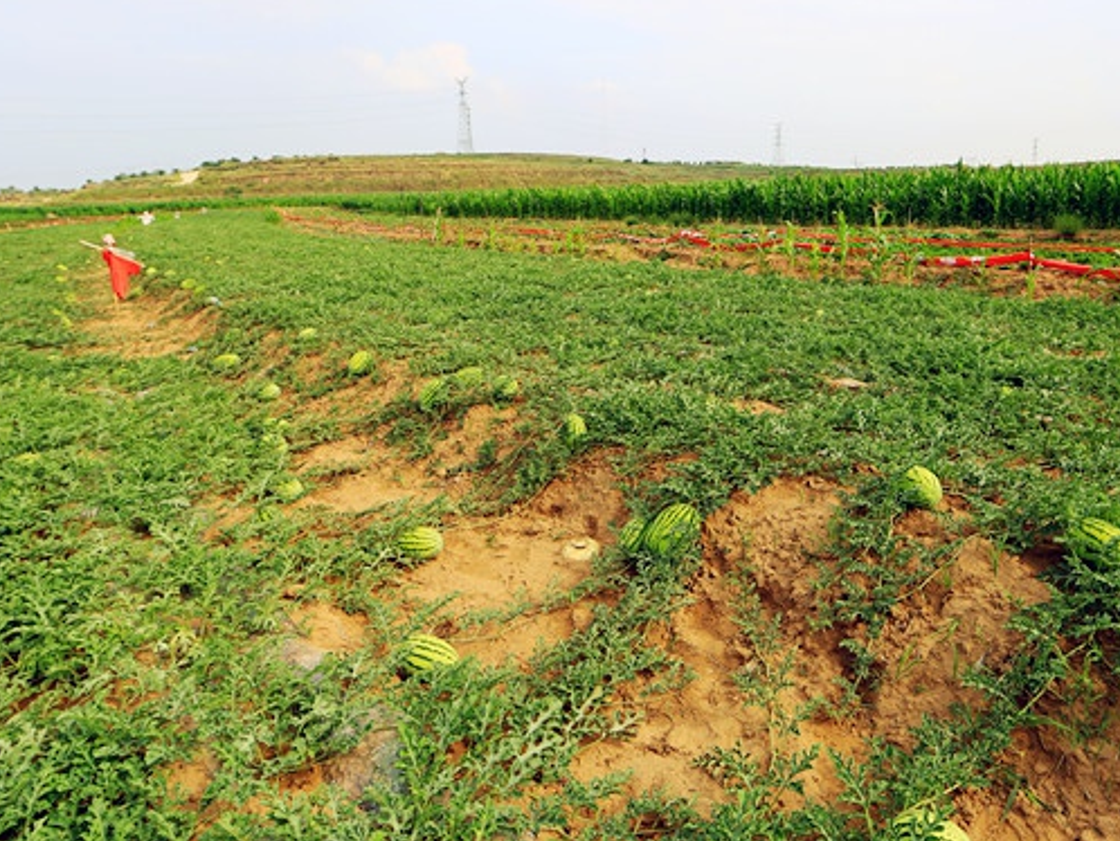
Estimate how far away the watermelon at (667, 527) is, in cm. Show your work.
Edge pixels: (643, 553), (698, 510)
True size ≈ 30.8 cm
Size in the image = sqrt((698 - 643)^2 + (553 - 510)^2) = 70 px
Focal length ≈ 730 px
Distance from the camera = focal length * true size / size in the image = 730 * 30.8 / 70 = 321.2 cm
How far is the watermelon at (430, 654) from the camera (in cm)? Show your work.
Edge pixels: (400, 657), (460, 657)
True size ≈ 21.9 cm
Size in the image = 460 - 400 = 60 px
Distance from the camera = focal length * true size / size in the image = 730 * 21.9 / 60 = 266.4 cm
